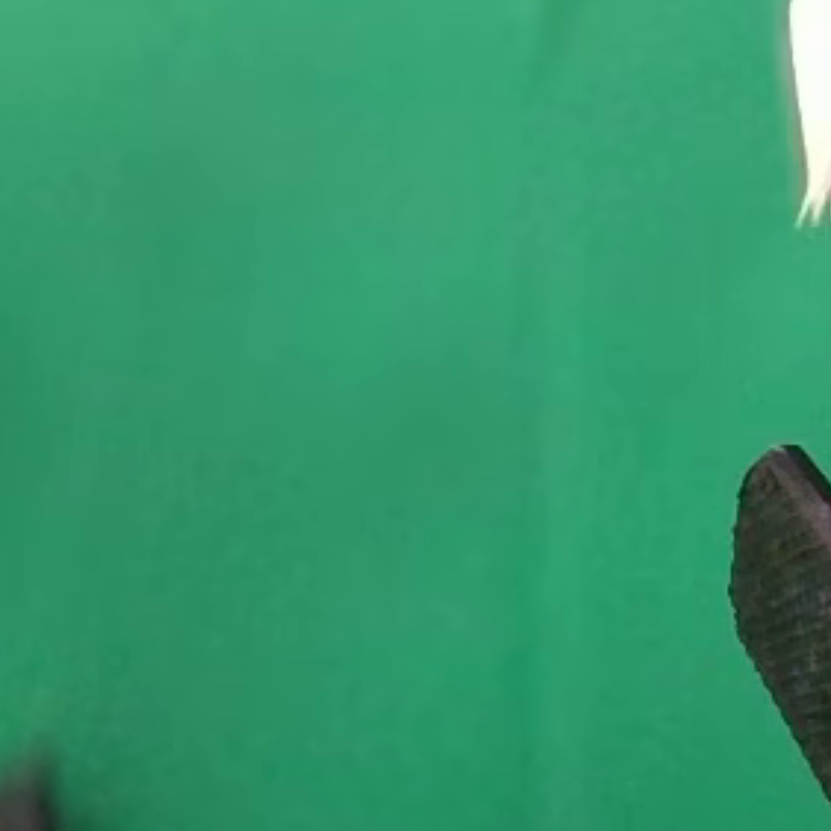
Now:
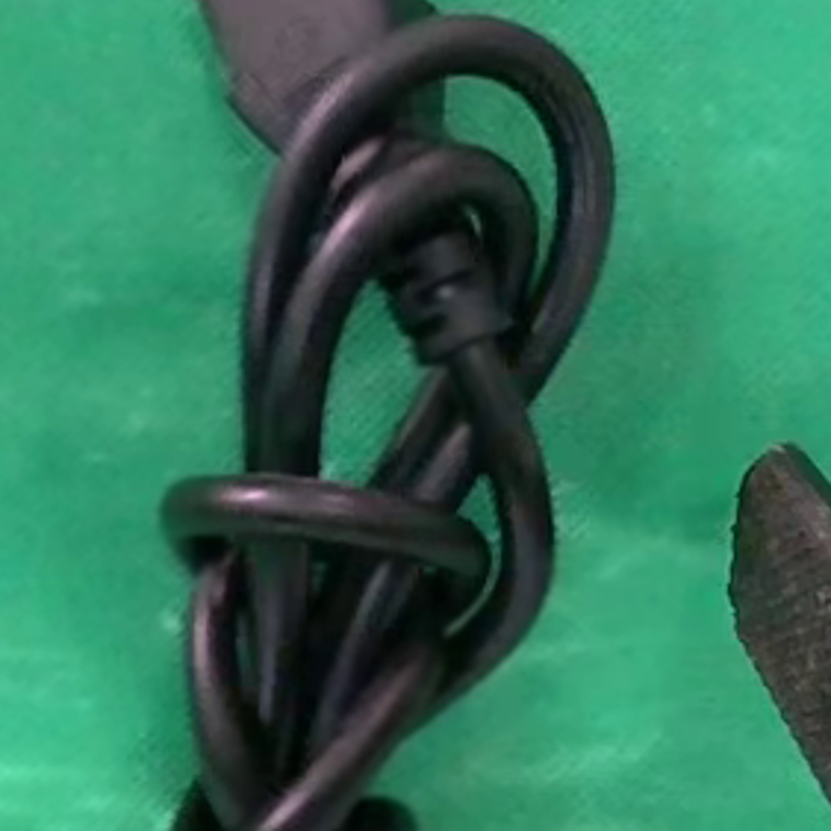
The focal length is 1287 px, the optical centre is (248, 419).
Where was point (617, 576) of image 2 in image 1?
out of view
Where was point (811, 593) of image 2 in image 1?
on the gripper
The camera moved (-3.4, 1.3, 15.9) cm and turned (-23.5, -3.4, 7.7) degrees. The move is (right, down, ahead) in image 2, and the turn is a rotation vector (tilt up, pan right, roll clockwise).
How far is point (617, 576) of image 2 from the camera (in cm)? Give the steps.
Match in image 1: out of view, so can't triangulate
Estimated depth ~ 17.5 cm
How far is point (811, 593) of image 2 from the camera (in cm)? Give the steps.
Match in image 1: it moves with the camera, so can't triangulate
Estimated depth ~ 13.6 cm
